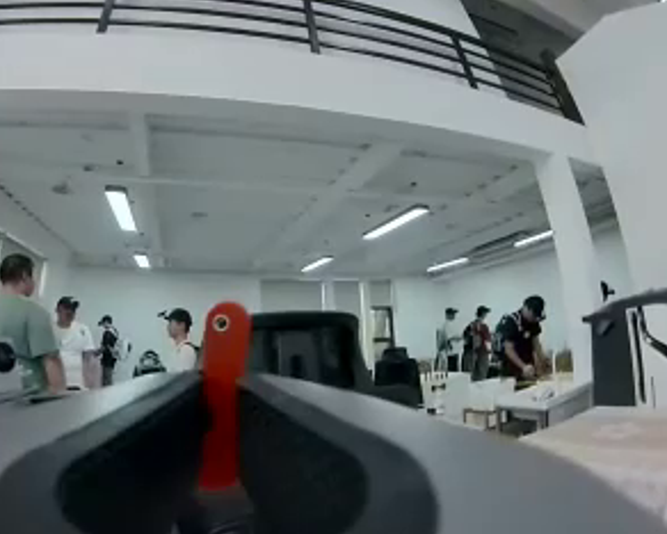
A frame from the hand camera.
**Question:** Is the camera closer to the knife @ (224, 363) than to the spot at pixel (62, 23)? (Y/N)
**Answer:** Y.

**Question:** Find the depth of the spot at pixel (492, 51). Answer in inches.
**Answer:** Depth: 120.7 in.

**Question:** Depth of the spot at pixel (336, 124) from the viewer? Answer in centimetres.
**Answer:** Roughly 202.8 cm.

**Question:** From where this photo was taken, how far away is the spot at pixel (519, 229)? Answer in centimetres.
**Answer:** Roughly 484.6 cm.

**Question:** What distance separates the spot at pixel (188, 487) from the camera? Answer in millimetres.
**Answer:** About 99 mm from the camera.

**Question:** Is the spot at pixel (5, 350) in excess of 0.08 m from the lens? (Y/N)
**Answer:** Y.

